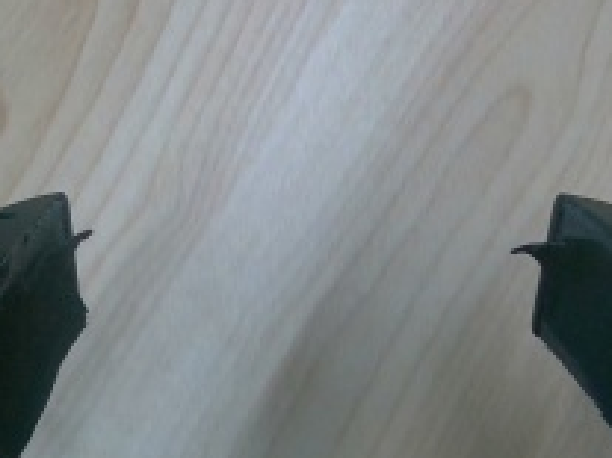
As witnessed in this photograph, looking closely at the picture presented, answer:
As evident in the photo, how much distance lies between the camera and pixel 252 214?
14.8cm

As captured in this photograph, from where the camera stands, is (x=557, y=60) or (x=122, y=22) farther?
(x=122, y=22)

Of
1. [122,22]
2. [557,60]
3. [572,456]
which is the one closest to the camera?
[572,456]

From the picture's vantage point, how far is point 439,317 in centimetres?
13.2

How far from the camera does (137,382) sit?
0.141m

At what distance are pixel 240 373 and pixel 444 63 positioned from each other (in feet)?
0.275

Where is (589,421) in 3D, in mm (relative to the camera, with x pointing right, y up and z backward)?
(52, -36, -122)

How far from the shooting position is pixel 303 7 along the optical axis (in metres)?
0.164

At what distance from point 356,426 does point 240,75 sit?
0.292 feet

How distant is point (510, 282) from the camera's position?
0.132 meters

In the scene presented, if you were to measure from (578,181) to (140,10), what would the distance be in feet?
0.401

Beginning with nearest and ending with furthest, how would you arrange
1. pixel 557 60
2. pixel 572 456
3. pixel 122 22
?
pixel 572 456, pixel 557 60, pixel 122 22

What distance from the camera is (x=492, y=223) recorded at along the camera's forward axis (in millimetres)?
136

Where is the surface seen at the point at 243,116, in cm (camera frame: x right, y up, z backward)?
(-1.5, 2.8, -15.8)

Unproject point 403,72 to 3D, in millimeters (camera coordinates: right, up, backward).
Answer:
(22, 36, -152)

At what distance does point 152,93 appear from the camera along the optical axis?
167 mm

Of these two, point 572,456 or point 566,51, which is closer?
point 572,456

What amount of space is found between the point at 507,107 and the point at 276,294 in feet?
0.212

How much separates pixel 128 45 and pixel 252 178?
0.191ft

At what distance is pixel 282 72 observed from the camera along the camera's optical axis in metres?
0.159

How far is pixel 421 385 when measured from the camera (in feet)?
0.423
